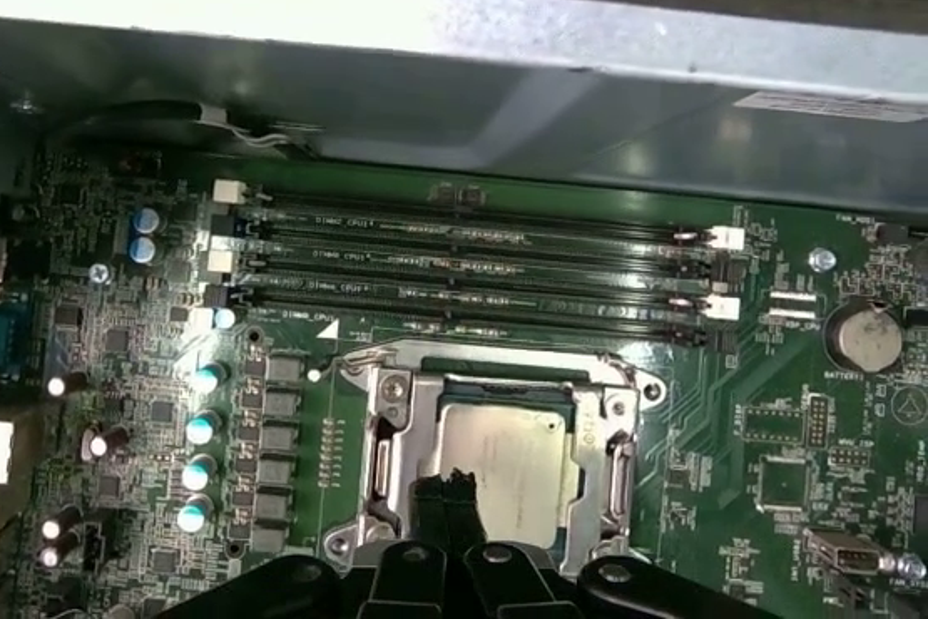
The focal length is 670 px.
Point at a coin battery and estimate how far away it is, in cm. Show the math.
Location: (865, 337)
Edge pixels: (854, 368), (873, 297)
Apparent span = sqrt((873 - 854)^2 + (368 - 297)^2) = 73 px
Real span ≈ 2.3 cm
Distance from the camera = focal length * real span / apparent span = 670 * 2.3 / 73 = 21.1 cm
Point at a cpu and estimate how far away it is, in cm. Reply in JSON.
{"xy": [505, 460], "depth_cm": 19.9}
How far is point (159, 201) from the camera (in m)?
0.209
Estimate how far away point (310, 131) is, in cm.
18.2
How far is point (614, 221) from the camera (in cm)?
20.8
